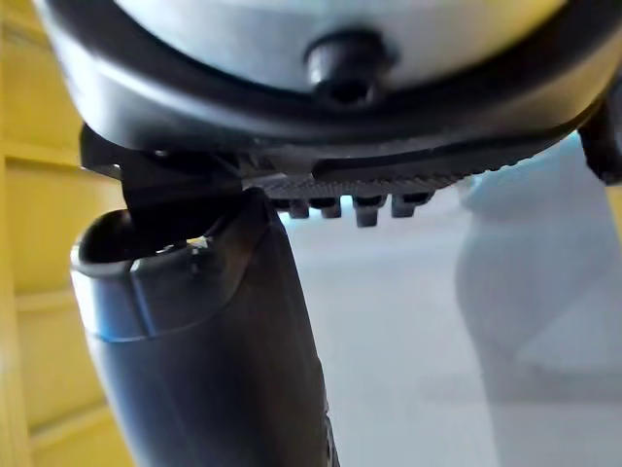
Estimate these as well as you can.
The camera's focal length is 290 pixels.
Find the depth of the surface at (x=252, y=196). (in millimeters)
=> ~82mm
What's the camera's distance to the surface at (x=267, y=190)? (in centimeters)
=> ~9.1cm
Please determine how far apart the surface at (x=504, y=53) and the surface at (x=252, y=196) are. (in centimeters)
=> ~6.5cm
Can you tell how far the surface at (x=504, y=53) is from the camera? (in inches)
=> ~2.2in
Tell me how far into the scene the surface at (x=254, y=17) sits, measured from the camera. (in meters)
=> ~0.052m
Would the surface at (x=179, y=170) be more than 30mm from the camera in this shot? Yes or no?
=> Yes
